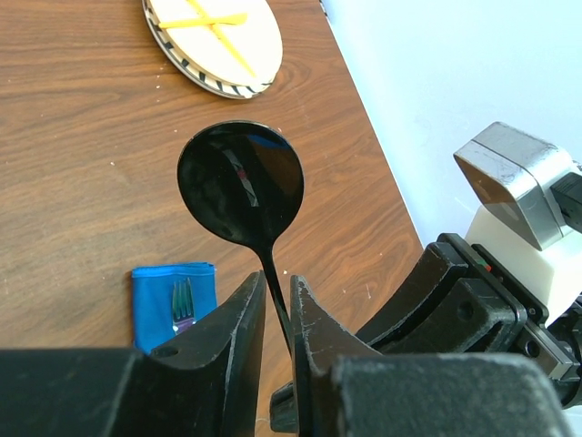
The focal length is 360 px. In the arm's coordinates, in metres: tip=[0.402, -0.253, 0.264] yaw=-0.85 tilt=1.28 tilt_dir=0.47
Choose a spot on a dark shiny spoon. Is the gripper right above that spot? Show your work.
Dark shiny spoon: pixel (239, 168)
Spot straight below the gripper: (111, 318)
Gap right in the image ≈ -0.035 m, ignoring height (the point only appears right of the landing spot because of the viewpoint)
Gap up in the image ≈ 0.030 m
Image right, in the arm's axes = (cos(yaw), sin(yaw)) = (cos(-0.85), sin(-0.85)) = (0.660, -0.751)
Image up, in the arm's axes = (-sin(yaw), cos(yaw)) = (0.751, 0.660)
Move = gap right * image right + gap up * image up = -0.035 * (0.660, -0.751) + 0.030 * (0.751, 0.660) = (-0.001, 0.046) m
Target = tip + move = (0.402, -0.253) + (-0.001, 0.046) = (0.401, -0.207) m
Length of the move = sqrt((-0.001)^2 + 0.046^2) = 0.046 m
Lined up (within 0.02 m)? 0.046 >= 0.02, so no
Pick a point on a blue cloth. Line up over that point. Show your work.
Blue cloth: pixel (155, 281)
Spot straight below the gripper: (111, 318)
Gap right in the image ≈ 0.028 m
Gap up in the image ≈ 0.034 m
Image right, in the arm's axes = (cos(yaw), sin(yaw)) = (cos(-0.85), sin(-0.85)) = (0.660, -0.751)
Image up, in the arm's axes = (-sin(yaw), cos(yaw)) = (0.751, 0.660)
Move = gap right * image right + gap up * image up = 0.028 * (0.660, -0.751) + 0.034 * (0.751, 0.660) = (0.044, 0.001) m
Target = tip + move = (0.402, -0.253) + (0.044, 0.001) = (0.446, -0.252) m
Length of the move = sqrt(0.044^2 + 0.001^2) = 0.044 m
Lined up before moving (within 0.02 m)? 0.044 >= 0.02, so no
